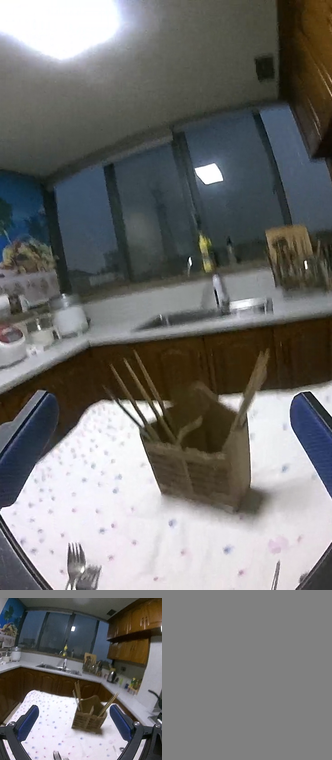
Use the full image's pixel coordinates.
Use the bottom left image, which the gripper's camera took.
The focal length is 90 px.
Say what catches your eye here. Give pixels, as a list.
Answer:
- sink [58,668]
- slatted wooden utensil holder [89,718]
- dotted tablecloth [50,719]
- dish rack [91,666]
- kettle [111,674]

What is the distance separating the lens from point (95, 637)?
7.414ft

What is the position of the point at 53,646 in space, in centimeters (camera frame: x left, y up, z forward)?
(70.1, 83.2, 211.6)

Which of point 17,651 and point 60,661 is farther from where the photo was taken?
point 60,661

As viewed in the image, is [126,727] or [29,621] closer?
[126,727]

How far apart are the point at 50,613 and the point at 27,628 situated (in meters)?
0.77

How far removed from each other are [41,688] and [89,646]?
162.5cm

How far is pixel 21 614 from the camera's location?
153.1 centimetres

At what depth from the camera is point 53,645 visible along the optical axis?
6.940 feet

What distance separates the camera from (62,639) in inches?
83.80

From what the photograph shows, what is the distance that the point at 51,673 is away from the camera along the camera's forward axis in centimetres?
140.7

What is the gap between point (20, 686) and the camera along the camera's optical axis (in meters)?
1.36

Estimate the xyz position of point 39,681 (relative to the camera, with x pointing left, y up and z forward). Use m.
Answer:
(0.692, -0.047, 1.401)

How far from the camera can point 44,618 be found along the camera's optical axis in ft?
6.22

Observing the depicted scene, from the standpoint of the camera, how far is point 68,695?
150.5 centimetres

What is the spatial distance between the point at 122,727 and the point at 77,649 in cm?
232.2

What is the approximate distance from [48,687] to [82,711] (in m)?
1.16

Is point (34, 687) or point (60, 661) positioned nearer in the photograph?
point (34, 687)
